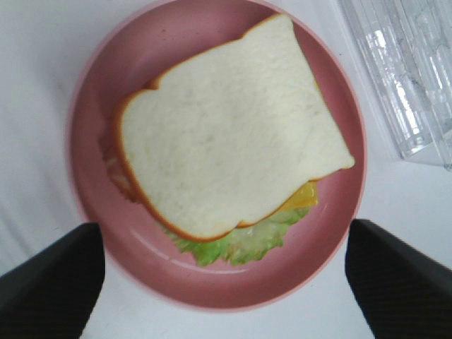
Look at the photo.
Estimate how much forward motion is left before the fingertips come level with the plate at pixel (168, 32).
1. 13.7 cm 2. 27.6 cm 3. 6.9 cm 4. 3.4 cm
1. 13.7 cm

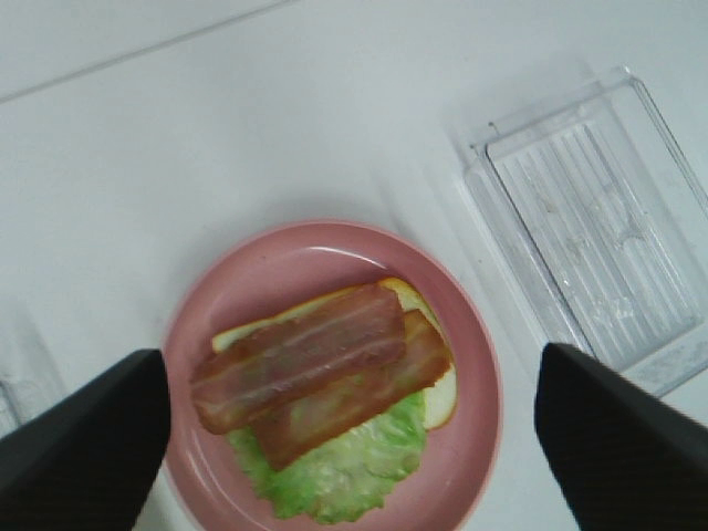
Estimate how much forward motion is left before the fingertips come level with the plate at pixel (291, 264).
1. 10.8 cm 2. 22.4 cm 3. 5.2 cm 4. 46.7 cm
2. 22.4 cm

